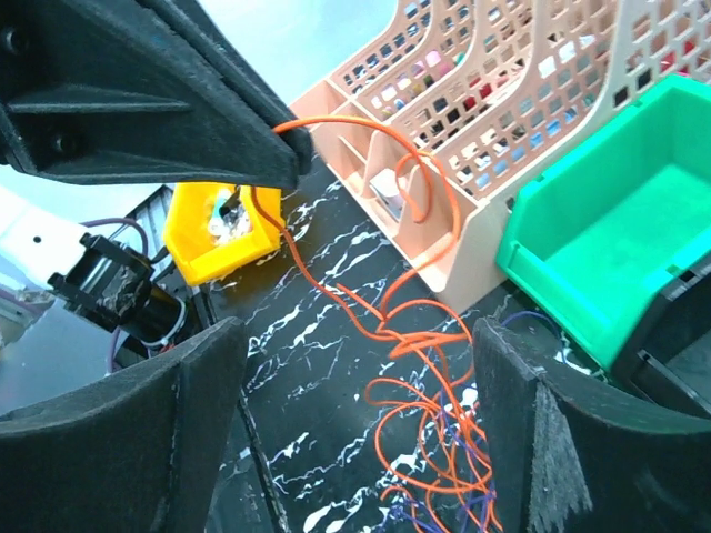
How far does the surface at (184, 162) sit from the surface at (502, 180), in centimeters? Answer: Approximately 35.8 centimeters.
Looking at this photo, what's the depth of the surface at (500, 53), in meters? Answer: Its depth is about 0.463 meters.
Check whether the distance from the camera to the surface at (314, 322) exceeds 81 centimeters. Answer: No.
